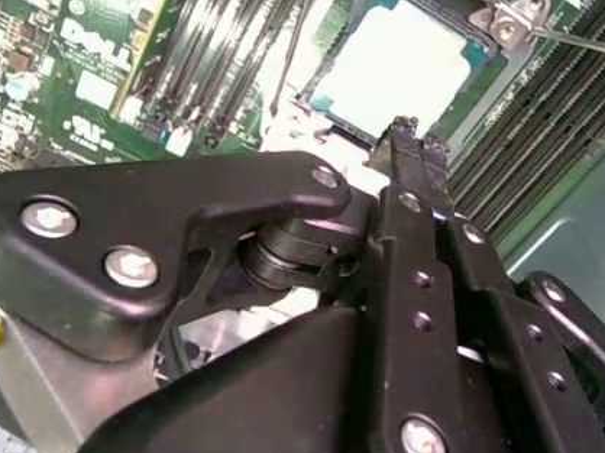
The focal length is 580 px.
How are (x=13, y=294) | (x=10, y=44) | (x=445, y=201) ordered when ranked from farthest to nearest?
(x=10, y=44), (x=445, y=201), (x=13, y=294)

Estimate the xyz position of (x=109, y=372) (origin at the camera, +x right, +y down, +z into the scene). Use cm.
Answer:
(-2.3, 1.7, 7.2)

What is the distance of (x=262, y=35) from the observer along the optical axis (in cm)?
20.6

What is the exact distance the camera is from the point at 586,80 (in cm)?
20.1

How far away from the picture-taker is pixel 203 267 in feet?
0.334

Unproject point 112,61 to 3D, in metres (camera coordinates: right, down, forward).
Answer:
(-0.071, -0.063, 0.222)

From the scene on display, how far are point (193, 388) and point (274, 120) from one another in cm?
16.8

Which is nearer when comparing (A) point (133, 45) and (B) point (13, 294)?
(B) point (13, 294)

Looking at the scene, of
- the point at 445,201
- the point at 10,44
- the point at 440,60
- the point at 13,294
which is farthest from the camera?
the point at 10,44

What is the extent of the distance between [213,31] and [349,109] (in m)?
0.056

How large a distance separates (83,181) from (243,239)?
0.037 m

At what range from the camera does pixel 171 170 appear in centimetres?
9.5

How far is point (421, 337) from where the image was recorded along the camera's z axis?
7.8 centimetres

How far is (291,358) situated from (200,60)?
163 millimetres

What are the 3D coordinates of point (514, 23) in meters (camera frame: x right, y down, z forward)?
(0.073, -0.070, 0.190)

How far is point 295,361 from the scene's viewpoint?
7.5cm

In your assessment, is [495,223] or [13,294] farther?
[495,223]

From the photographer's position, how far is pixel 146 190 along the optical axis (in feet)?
0.287

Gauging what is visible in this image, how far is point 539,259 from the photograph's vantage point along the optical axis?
9.24 inches

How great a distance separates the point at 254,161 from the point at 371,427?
60mm

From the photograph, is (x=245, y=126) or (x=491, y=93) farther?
(x=245, y=126)

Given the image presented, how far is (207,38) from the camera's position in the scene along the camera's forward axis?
0.683 feet

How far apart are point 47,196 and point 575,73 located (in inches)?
7.40
